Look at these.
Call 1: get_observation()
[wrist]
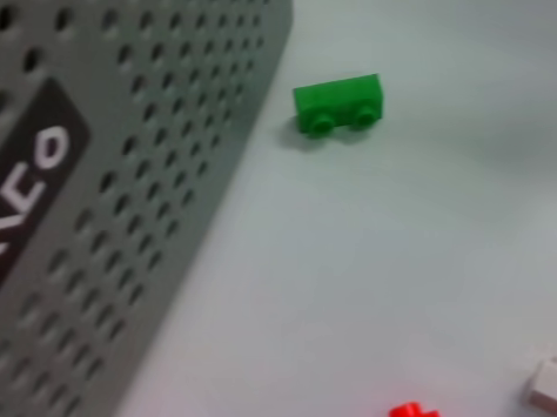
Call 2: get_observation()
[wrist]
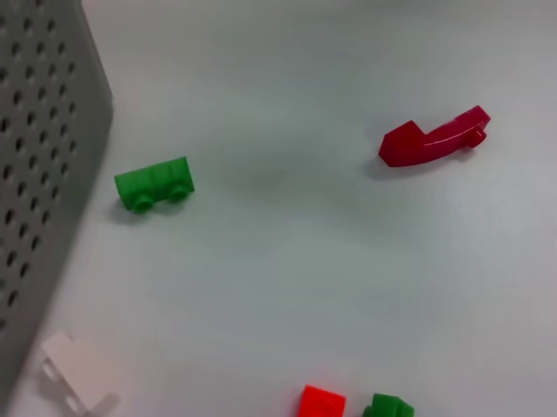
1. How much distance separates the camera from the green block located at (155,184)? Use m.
From the viewpoint of this photo, the green block located at (155,184) is 0.225m away.
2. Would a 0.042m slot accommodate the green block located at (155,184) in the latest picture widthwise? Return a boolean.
True
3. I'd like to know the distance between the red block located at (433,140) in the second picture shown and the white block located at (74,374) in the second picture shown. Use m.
From the red block located at (433,140) in the second picture shown to the white block located at (74,374) in the second picture shown it is 0.174m.
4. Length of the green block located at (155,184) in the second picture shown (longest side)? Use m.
The estimate for the length of the green block located at (155,184) in the second picture shown is 0.031m.
